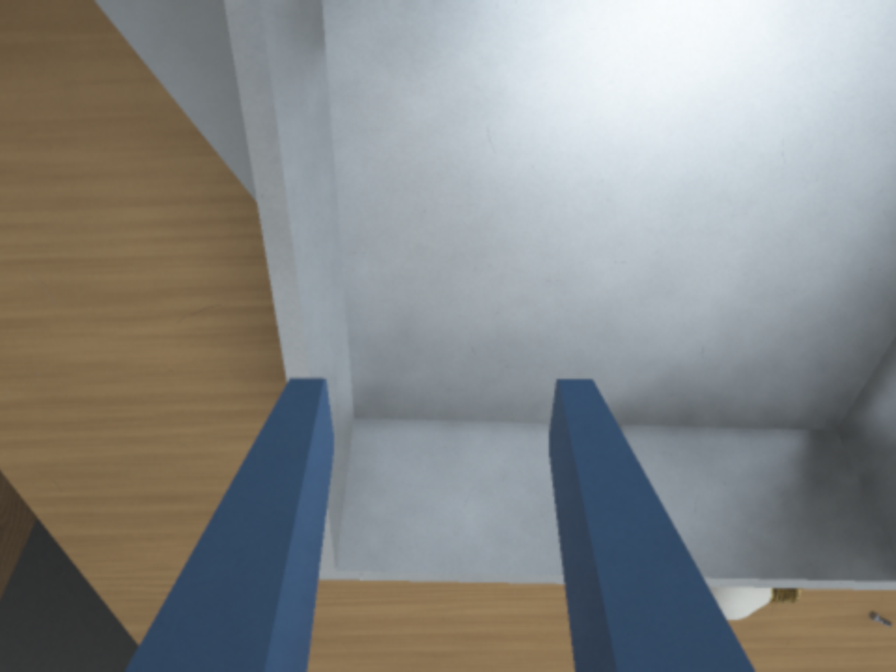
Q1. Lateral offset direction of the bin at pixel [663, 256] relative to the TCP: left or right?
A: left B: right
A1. B

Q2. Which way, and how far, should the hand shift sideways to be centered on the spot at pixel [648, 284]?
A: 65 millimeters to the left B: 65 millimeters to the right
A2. B

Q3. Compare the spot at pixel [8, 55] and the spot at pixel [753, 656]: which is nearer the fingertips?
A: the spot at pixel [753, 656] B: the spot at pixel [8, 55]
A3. B

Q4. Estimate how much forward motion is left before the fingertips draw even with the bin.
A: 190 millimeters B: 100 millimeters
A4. B

